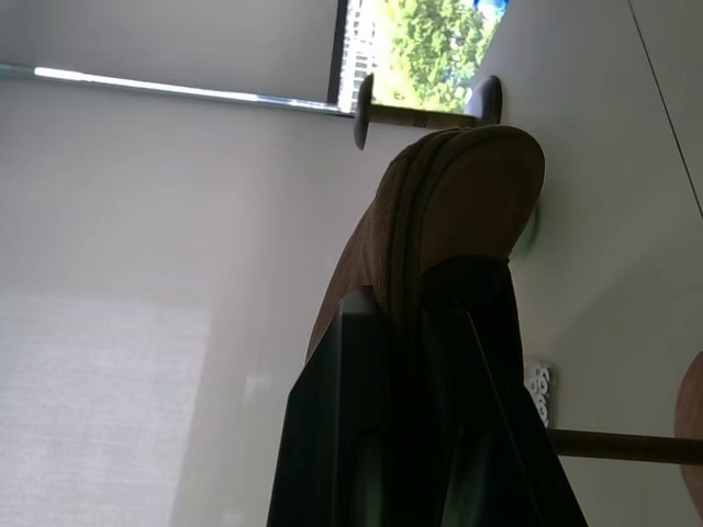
### What is the depth separation between pixel (x=457, y=367) and pixel (x=314, y=96), the farther of the two? (in m)
~0.868 meters

### How far away does pixel (x=49, y=370) sit from the point where this was shot? (in m)
~0.688 meters

### which is nearer, pixel (x=22, y=129) or pixel (x=521, y=439)
Pixel (x=521, y=439)

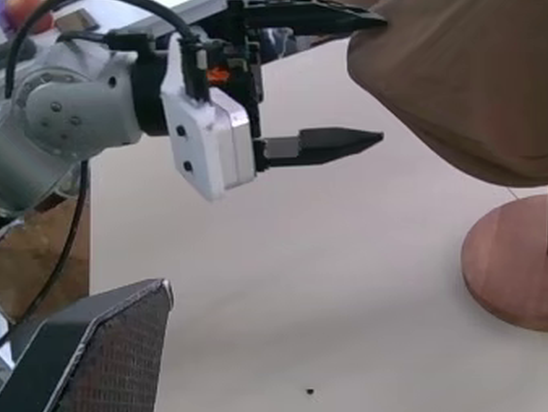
### What is the depth separation between pixel (x=521, y=132) and pixel (x=498, y=203), the farther of the two? (in m)
~0.204 meters

### How far away does pixel (x=547, y=158) sit from the point where this was shot? (in m)
~0.329 meters

### which is nearer, pixel (x=62, y=109) or pixel (x=370, y=343)
Pixel (x=62, y=109)

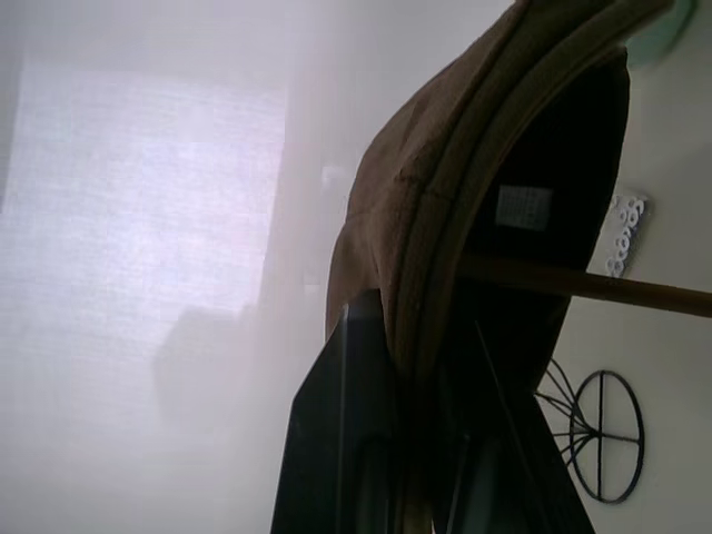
### What is the depth separation between pixel (x=603, y=374) and pixel (x=270, y=134), the farther of the two? (in m)
~0.241 meters

### How far away does pixel (x=435, y=180) sit from the point where this was shot? (in m)
~0.067 meters

### which is nearer, pixel (x=225, y=176) or pixel (x=394, y=224)
Pixel (x=394, y=224)

